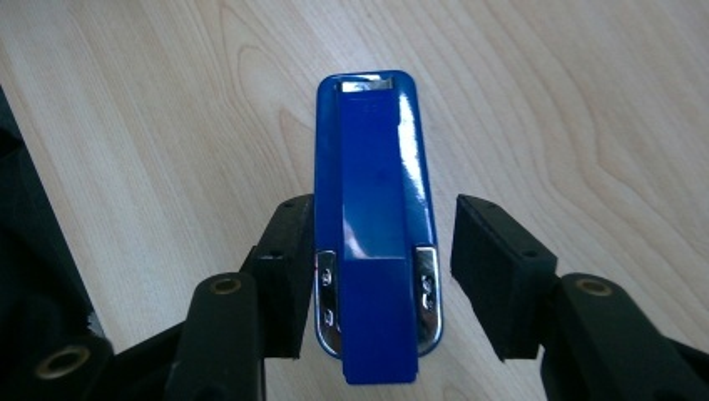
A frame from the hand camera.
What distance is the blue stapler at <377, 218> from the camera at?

0.128 m

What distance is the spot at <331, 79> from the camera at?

0.176 m

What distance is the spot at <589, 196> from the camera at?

0.171 m

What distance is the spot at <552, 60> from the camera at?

0.181 m

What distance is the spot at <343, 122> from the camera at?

0.143 m

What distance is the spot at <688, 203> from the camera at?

0.167 m

